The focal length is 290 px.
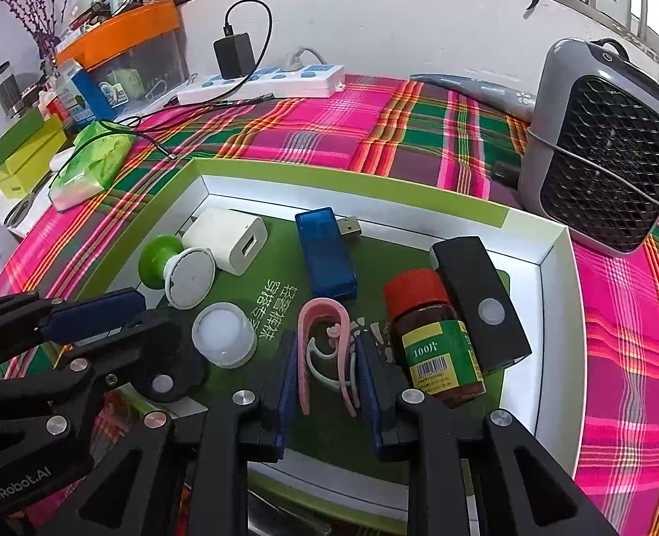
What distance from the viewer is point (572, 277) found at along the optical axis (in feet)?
0.338

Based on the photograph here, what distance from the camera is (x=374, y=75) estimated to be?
444mm

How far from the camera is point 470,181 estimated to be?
0.188 metres

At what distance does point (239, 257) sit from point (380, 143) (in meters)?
0.143

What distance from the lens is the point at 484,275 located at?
0.388 ft

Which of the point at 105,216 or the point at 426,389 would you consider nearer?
the point at 426,389

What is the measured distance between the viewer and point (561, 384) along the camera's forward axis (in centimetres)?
8.9

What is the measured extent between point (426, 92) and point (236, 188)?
0.925 feet

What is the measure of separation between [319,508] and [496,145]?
0.977ft

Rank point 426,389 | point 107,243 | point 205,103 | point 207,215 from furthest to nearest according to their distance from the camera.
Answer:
point 205,103
point 107,243
point 207,215
point 426,389

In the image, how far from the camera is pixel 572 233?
144 mm

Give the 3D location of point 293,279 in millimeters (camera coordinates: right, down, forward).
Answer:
(-19, 6, 153)

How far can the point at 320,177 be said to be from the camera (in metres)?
0.159

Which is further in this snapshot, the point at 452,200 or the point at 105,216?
the point at 105,216

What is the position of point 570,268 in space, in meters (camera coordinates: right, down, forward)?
(0.116, 0.001, 0.106)

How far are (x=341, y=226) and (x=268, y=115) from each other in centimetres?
20.8

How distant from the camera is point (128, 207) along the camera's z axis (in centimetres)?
21.7

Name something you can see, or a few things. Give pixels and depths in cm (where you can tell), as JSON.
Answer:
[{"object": "grey fan heater", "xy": [608, 148]}, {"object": "pink clip", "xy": [322, 315], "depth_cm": 12.4}, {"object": "red-capped bottle", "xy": [431, 329], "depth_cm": 9.8}]
